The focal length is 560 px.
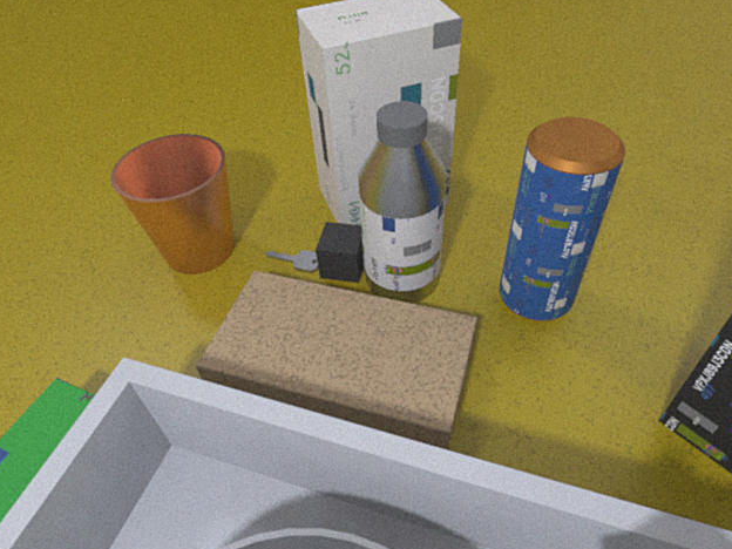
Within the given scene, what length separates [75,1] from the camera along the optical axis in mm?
845

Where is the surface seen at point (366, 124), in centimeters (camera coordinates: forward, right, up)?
(39.7, 0.0, 10.6)

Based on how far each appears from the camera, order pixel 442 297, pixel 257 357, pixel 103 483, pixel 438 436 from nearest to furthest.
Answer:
pixel 103 483 → pixel 438 436 → pixel 257 357 → pixel 442 297

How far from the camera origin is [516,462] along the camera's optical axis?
12.73 inches

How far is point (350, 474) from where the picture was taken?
279 mm

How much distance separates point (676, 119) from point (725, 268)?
0.21m

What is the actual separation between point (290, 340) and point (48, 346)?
0.18 meters

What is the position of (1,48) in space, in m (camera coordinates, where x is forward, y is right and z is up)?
(0.744, -0.486, 0.301)

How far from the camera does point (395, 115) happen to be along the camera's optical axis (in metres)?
0.33

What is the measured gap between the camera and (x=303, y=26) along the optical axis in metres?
0.38

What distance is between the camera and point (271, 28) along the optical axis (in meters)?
0.74

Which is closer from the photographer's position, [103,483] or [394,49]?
[103,483]

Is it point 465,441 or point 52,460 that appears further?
point 465,441

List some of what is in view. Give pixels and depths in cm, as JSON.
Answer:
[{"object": "cup", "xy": [185, 217], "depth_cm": 38.8}, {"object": "can", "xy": [557, 214], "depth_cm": 31.8}, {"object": "box", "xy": [345, 356], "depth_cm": 34.8}, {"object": "key", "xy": [298, 261], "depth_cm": 44.0}]

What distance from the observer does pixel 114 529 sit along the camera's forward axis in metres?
0.30

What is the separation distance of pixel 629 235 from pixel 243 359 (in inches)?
12.40

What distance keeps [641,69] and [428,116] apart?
354 millimetres

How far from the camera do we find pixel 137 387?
0.946 feet
